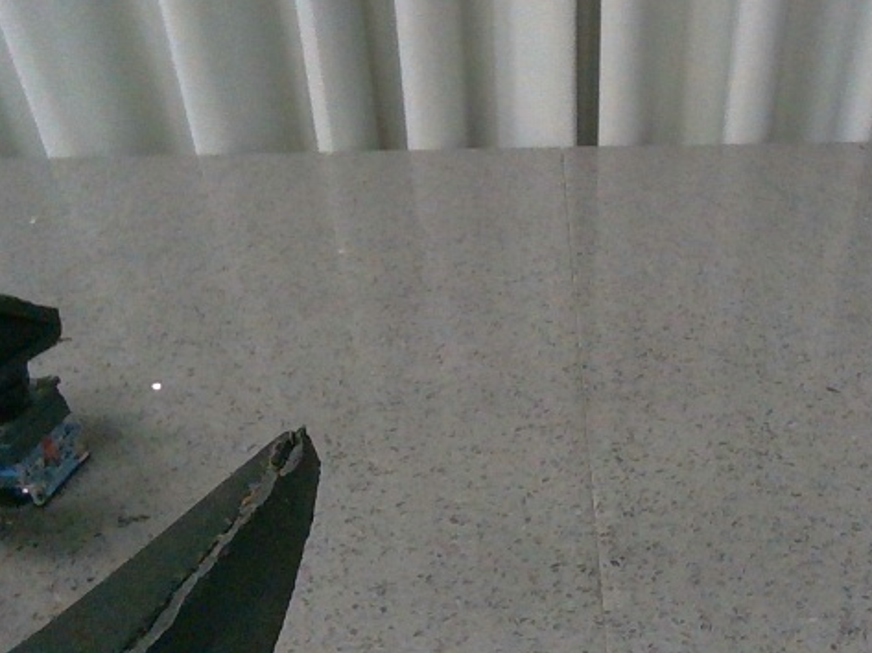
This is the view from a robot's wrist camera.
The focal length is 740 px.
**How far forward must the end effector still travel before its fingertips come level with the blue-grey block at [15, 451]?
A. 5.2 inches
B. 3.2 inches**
A

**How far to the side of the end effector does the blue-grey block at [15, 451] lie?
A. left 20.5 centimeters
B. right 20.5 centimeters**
A

